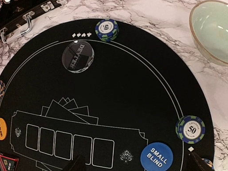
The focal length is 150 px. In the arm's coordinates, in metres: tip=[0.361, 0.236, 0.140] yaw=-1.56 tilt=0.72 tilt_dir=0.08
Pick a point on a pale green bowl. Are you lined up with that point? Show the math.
Pale green bowl: at (223, 30)
Where the gripper would land, going straight down: (141, 143)
Offset right in the picture ≈ 0.148 m
Offset up in the picture ≈ 0.173 m
Picture right, in the arm's axes = (cos(yaw), sin(yaw)) = (cos(-1.56), sin(-1.56)) = (0.011, -1.000)
Picture up, in the arm's axes = (-sin(yaw), cos(yaw)) = (1.000, 0.011)
Move = offset right × picture right + offset up × picture up = 0.148 × (0.011, -1.000) + 0.173 × (1.000, 0.011) = (0.175, -0.146) m
Goal = tip + move = (0.361, 0.236) + (0.175, -0.146) = (0.536, 0.090) m
Length of the move = √(0.175² + (-0.146)²) = 0.228 m
Lined up (within 0.02 m)? 0.228 ≥ 0.02, so no
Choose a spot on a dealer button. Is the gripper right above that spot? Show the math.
Dealer button: at (77, 56)
Where the gripper would land, going straight down: (141, 143)
Offset right in the picture ≈ -0.106 m
Offset up in the picture ≈ 0.142 m
Picture right, in the arm's axes = (cos(yaw), sin(yaw)) = (cos(-1.56), sin(-1.56)) = (0.011, -1.000)
Picture up, in the arm's axes = (-sin(yaw), cos(yaw)) = (1.000, 0.011)
Move = offset right × picture right + offset up × picture up = -0.106 × (0.011, -1.000) + 0.142 × (1.000, 0.011) = (0.141, 0.108) m
Goal = tip + move = (0.361, 0.236) + (0.141, 0.108) = (0.502, 0.344) m
Length of the move = √(0.141² + 0.108²) = 0.178 m
Lined up (within 0.02 m)? 0.178 ≥ 0.02, so no
